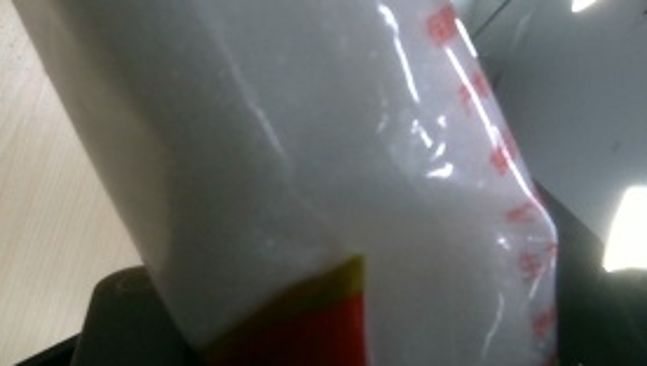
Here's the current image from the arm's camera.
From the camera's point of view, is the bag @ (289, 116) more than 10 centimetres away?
nope
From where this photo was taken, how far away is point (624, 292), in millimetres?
around 72 millimetres
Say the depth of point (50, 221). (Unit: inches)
around 15 inches
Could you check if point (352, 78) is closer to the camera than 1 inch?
nope
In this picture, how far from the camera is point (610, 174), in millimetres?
around 3116 millimetres
